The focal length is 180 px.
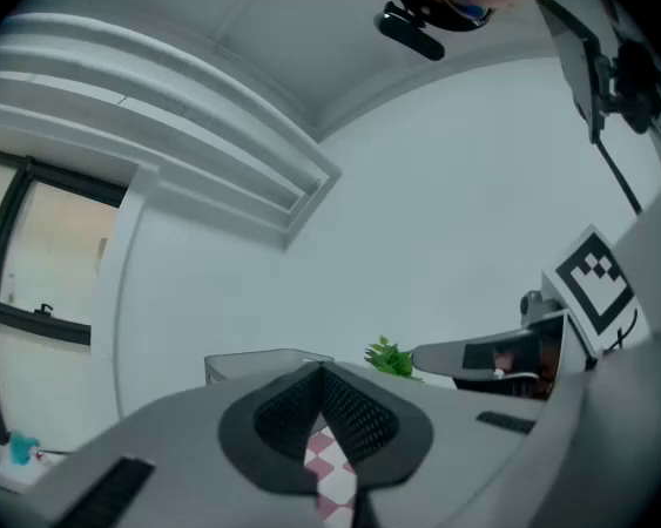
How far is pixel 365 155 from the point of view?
93.9cm

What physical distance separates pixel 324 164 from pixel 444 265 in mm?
792

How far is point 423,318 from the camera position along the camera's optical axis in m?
0.61

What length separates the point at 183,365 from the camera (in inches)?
22.92

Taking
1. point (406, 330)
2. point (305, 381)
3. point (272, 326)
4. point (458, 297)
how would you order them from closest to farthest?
point (305, 381) → point (458, 297) → point (406, 330) → point (272, 326)

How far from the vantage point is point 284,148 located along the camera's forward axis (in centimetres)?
96.0

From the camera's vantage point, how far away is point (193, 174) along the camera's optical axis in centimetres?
72.4

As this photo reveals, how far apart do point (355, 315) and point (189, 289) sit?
0.78 meters

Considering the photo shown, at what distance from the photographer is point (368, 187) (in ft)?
2.90

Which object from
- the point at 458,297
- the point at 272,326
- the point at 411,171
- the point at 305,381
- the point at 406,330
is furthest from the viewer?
the point at 272,326

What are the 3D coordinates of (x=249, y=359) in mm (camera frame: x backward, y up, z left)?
(-498, -313, 264)

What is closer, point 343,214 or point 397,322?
point 397,322

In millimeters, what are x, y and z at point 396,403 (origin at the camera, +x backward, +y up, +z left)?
(-58, -56, -28)

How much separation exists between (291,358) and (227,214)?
32.39 inches

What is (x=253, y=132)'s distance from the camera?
76.2cm

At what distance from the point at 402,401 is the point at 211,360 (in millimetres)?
522

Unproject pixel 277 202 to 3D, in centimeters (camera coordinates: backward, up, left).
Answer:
(-121.0, 44.6, 37.2)

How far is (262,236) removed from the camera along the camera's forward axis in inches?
42.50

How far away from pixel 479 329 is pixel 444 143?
0.81 m

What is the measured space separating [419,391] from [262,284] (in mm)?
1076

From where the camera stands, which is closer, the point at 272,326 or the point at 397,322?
the point at 397,322

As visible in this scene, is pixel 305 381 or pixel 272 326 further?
pixel 272 326

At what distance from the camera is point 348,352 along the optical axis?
0.75m
